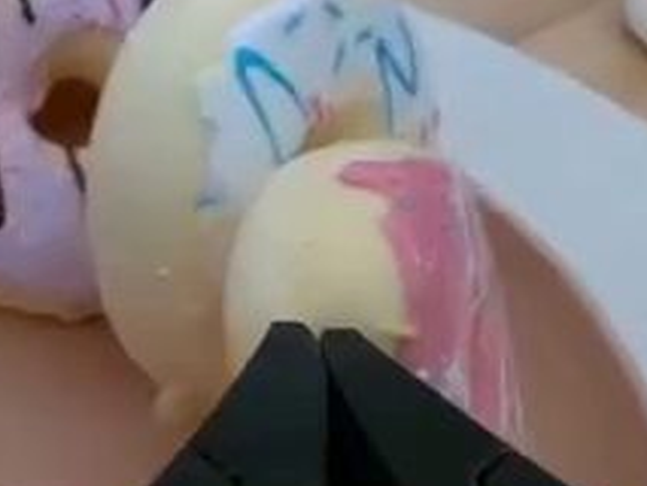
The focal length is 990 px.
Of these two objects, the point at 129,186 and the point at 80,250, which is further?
the point at 80,250

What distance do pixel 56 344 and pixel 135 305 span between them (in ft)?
0.196

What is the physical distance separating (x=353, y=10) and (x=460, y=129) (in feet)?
0.388

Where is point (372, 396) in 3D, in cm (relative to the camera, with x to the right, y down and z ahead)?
(0.4, 1.3, 8.7)

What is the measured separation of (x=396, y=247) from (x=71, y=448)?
0.088 metres

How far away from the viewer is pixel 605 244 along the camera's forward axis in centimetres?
25.5

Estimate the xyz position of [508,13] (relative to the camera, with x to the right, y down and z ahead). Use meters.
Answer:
(0.059, -0.075, 0.326)

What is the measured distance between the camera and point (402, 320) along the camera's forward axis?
0.119m

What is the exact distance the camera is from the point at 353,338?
0.103m

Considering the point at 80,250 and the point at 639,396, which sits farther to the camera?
the point at 639,396

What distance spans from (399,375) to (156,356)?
64 millimetres

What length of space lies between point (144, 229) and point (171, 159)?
0.036 ft

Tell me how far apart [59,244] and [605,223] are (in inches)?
5.73

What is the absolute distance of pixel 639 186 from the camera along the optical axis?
0.897 ft

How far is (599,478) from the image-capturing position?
199mm

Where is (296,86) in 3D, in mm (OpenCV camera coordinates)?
(-4, -23, 147)

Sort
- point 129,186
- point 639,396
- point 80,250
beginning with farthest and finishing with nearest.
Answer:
point 639,396
point 80,250
point 129,186

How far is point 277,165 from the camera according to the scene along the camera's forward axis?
0.461 ft

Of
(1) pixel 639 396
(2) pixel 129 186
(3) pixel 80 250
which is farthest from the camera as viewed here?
(1) pixel 639 396

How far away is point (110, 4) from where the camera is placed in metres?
0.190

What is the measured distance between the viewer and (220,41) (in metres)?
0.142

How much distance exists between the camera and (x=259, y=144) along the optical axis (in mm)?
139
